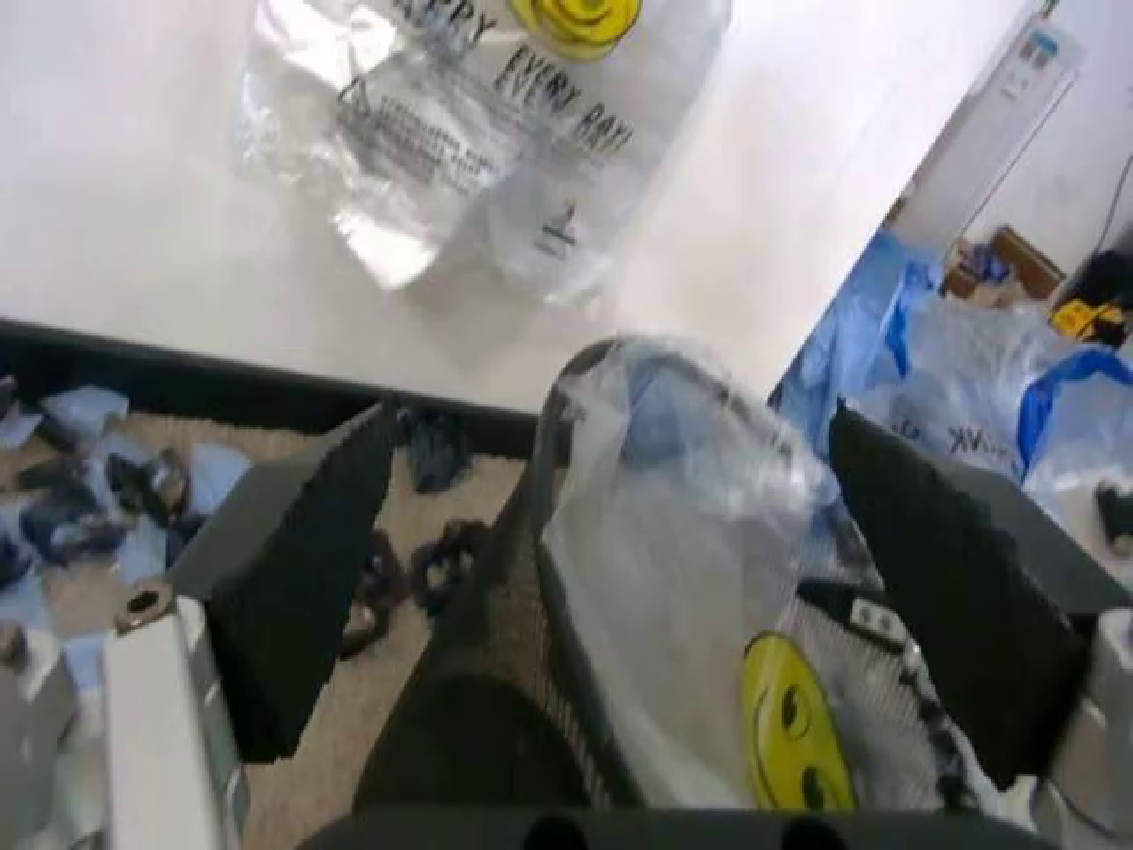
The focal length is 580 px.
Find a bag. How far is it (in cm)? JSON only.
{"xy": [517, 123], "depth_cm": 39.2}
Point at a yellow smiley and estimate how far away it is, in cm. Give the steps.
Pixel: (797, 762)
Endpoints: (745, 738), (831, 716)
Size in the image = √((831 - 745)² + (738 - 716)²) = 89 px
Physical size ≈ 4.7 cm
Distance = focal length × physical size / size in the image = 580 × 4.7 / 89 = 30.6 cm
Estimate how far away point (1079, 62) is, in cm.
220.4
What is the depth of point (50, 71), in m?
0.337
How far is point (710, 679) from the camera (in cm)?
32.7
